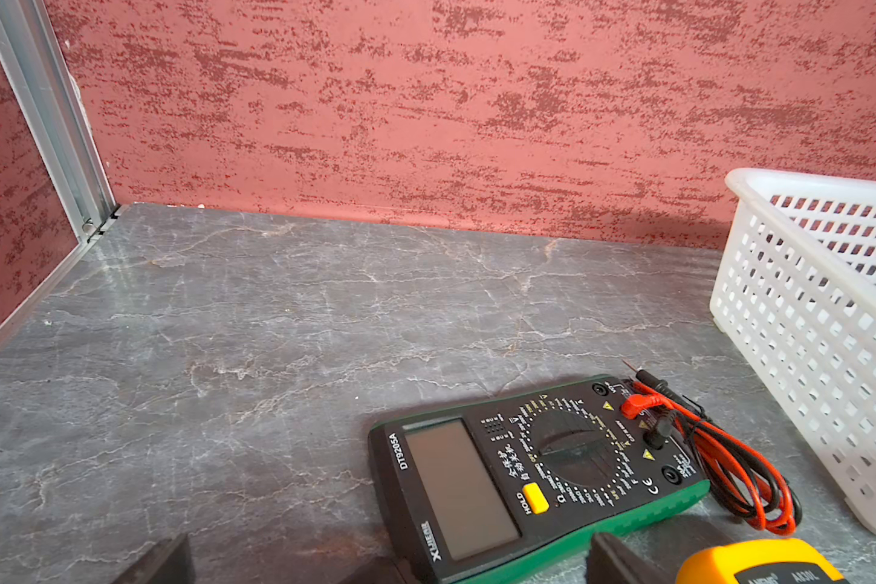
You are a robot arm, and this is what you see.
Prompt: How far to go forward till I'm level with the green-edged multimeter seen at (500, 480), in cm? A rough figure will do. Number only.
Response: 8

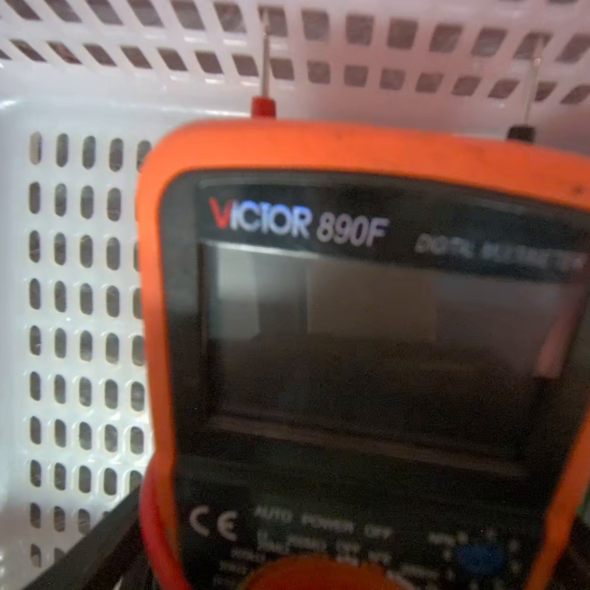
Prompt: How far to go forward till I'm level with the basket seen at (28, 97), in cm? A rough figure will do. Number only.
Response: 6

